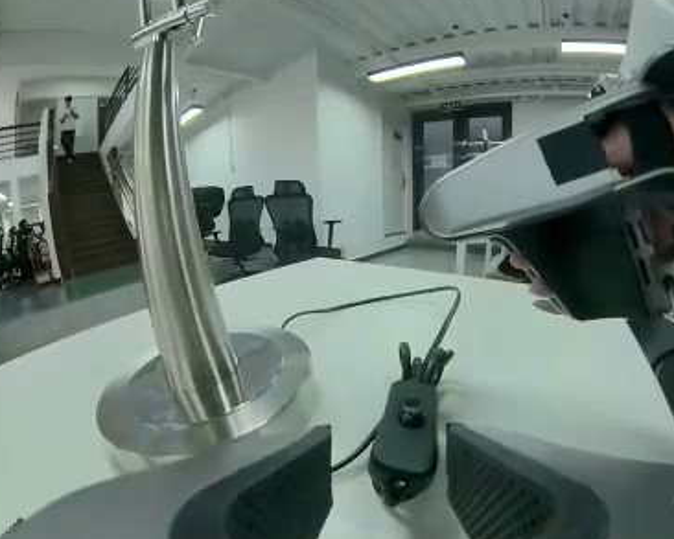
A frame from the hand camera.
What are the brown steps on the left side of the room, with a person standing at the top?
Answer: A staircase
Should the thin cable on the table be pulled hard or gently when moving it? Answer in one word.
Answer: Gently
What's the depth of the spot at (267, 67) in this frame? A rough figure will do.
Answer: 3.4 m
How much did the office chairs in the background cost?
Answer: Can't tell from the photo.
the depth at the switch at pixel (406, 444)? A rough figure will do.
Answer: 0.1 m
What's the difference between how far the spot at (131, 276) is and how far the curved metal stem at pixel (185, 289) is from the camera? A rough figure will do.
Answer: 3.2 m
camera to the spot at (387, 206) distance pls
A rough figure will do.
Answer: 4.6 m
